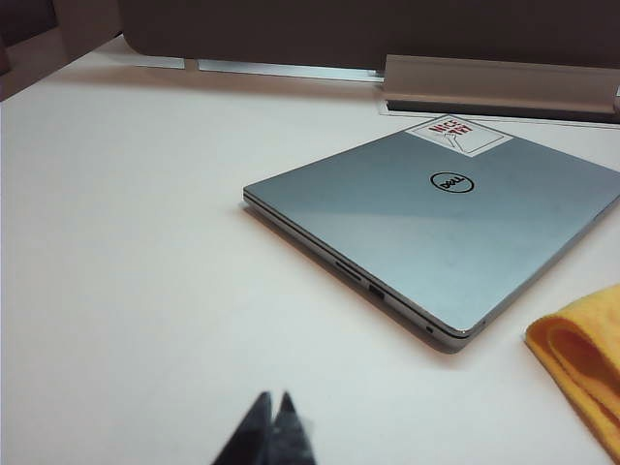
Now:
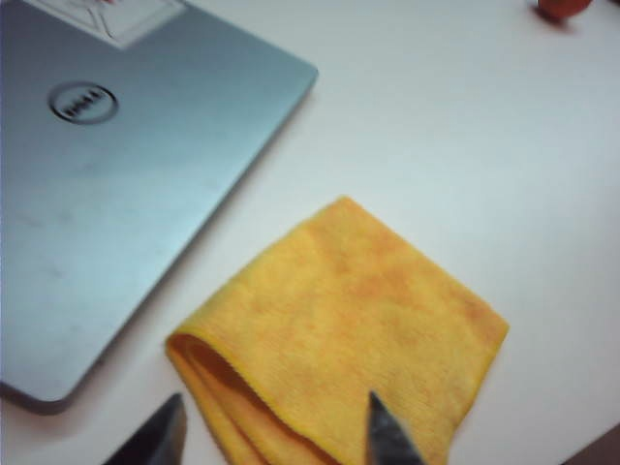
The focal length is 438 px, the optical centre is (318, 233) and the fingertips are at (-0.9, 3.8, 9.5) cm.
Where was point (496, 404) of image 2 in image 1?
out of view
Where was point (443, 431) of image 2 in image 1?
out of view
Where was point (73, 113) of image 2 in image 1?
[446, 187]
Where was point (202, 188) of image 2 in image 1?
[547, 236]
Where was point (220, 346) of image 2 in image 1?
[587, 328]
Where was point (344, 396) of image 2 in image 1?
out of view
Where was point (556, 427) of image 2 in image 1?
out of view
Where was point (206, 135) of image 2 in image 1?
[544, 207]
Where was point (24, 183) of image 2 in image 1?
[420, 217]
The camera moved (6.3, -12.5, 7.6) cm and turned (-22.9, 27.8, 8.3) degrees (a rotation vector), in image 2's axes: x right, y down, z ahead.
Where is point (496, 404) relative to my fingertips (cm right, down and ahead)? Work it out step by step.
Match in image 1: out of view, so can't triangulate
Estimated depth ≈ 27.4 cm
Right of the camera ≈ 11.0 cm
Down from the camera ≈ 10.6 cm
Offset = (right, down, depth) - fingertips = (11.0, 10.6, 27.4) - (-0.9, 3.8, 9.5) = (11.9, 6.8, 17.9) cm
Is that point where the fingertips would close? no
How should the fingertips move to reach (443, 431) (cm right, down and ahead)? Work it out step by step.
Match in image 1: out of view, so can't triangulate
Estimated depth ≈ 23.0 cm
Right of the camera = (x - centre x) · depth / focal length = (443 - 318) · 23.0 / 438 = 6.6 cm
Down from the camera = (y - centre y) · depth / focal length = (431 - 233) · 23.0 / 438 = 10.4 cm
Offset = (right, down, depth) - fingertips = (6.6, 10.4, 23.0) - (-0.9, 3.8, 9.5) = (7.5, 6.6, 13.5) cm
Is that point where the fingertips would close? no
